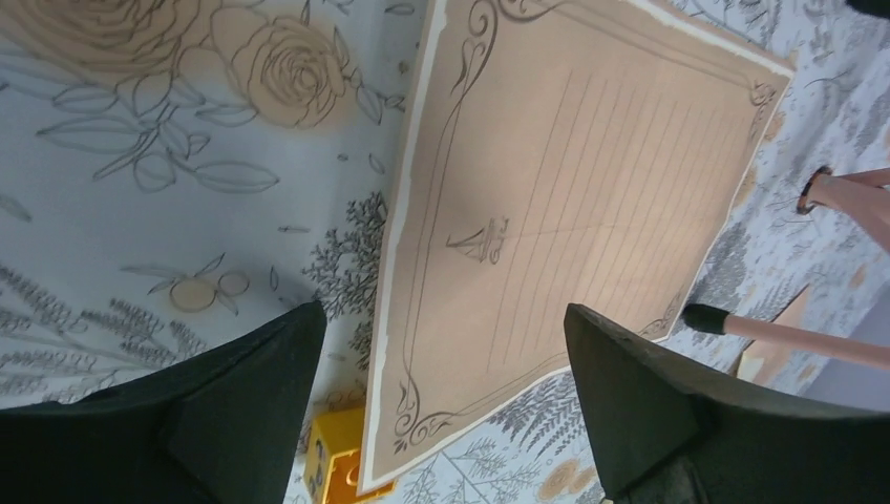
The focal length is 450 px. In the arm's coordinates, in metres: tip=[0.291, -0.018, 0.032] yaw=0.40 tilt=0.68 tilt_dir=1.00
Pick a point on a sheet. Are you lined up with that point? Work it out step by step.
Sheet: at (591, 110)
Spot straight below the gripper: (429, 303)
Gap right in the picture ≈ 0.080 m
Gap up in the picture ≈ 0.054 m
Picture right, in the arm's axes = (cos(yaw), sin(yaw)) = (cos(0.40), sin(0.40)) = (0.921, 0.389)
Picture up, in the arm's axes = (-sin(yaw), cos(yaw)) = (-0.389, 0.921)
Move = gap right * picture right + gap up * picture up = 0.080 * (0.921, 0.389) + 0.054 * (-0.389, 0.921) = (0.053, 0.081) m
Goal = tip + move = (0.291, -0.018) + (0.053, 0.081) = (0.344, 0.063) m
Length of the move = sqrt(0.053^2 + 0.081^2) = 0.097 m
Lined up (within 0.02 m)? 0.097 >= 0.02, so no
